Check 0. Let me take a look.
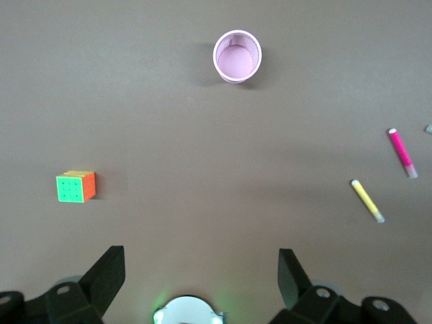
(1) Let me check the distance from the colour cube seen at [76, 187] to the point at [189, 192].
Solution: 257 millimetres.
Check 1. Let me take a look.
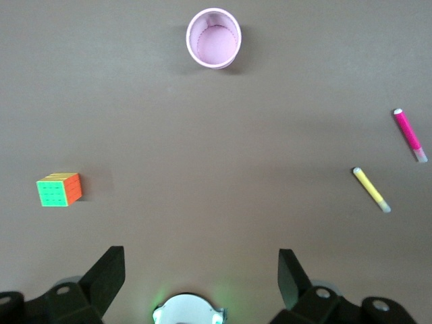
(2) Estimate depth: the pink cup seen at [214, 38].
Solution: 509 millimetres.
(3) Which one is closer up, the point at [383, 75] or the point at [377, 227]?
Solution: The point at [383, 75].
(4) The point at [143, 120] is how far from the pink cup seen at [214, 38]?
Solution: 224 millimetres.
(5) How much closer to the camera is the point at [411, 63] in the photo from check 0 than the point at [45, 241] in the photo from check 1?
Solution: 107 millimetres.
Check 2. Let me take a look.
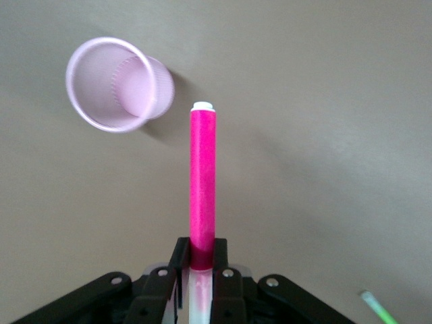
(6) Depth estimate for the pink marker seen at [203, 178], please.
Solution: 147 millimetres.
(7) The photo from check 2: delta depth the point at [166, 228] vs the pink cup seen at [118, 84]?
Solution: 60 millimetres.
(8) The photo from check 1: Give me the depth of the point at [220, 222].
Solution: 626 millimetres.
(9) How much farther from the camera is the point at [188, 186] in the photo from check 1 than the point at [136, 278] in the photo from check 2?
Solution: 173 millimetres.
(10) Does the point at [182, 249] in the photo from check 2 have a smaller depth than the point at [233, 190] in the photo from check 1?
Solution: Yes.
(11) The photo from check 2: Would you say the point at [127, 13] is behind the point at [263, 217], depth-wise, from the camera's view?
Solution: No.
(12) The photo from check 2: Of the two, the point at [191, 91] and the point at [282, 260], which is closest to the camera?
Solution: The point at [191, 91].
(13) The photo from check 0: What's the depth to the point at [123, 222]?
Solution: 669 millimetres.
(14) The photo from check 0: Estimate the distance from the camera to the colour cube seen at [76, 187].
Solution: 591 millimetres.
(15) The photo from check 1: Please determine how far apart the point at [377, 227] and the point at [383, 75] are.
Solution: 339 millimetres.
